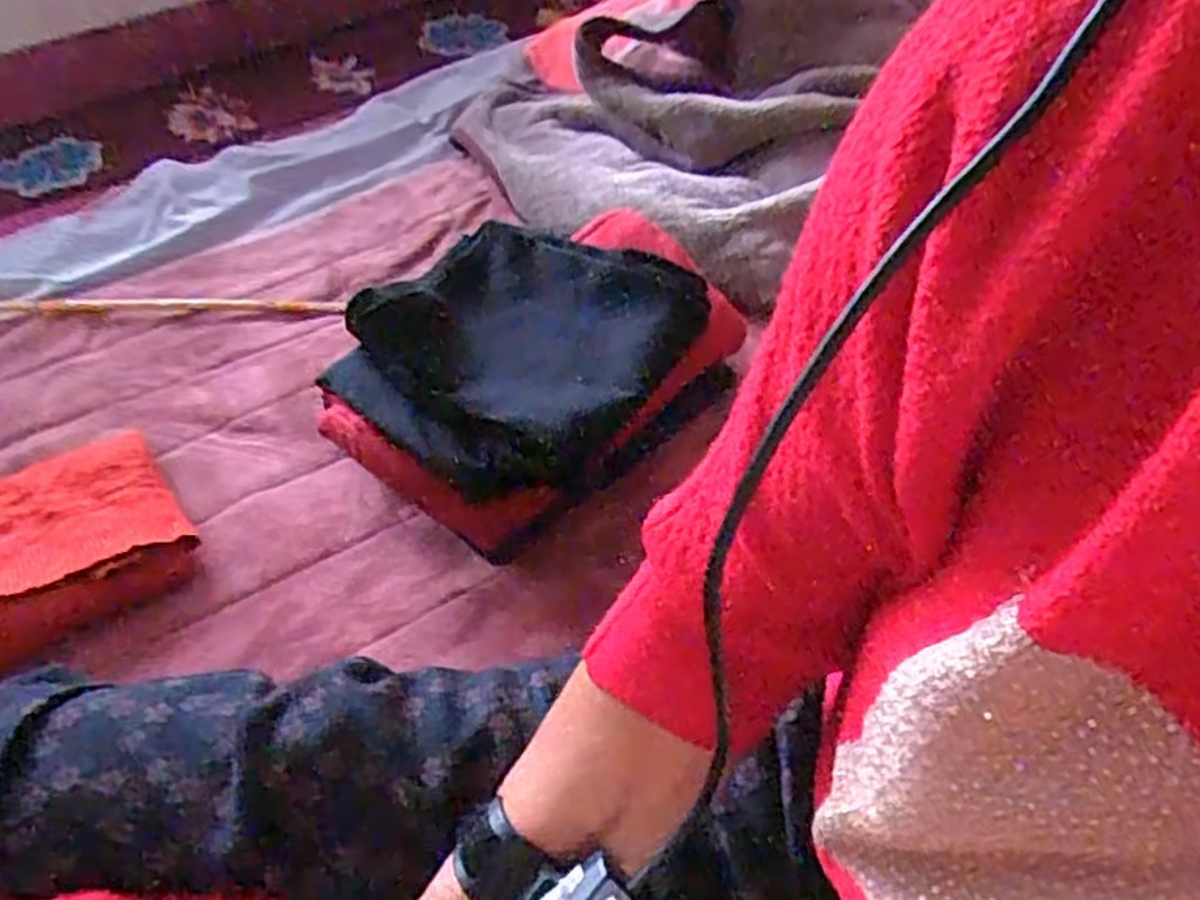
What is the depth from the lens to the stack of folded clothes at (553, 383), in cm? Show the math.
Opposite edges: (371, 475), (676, 241)
Physical size parallel to the image plane: about 34.1 cm
Size in the image = sqrt((676 - 371)^2 + (475 - 241)^2) = 384 px
Focal length: about 900 px
Distance from the camera = focal length * physical size / size in the image = 900 * 34.1 / 384 = 79.9 cm
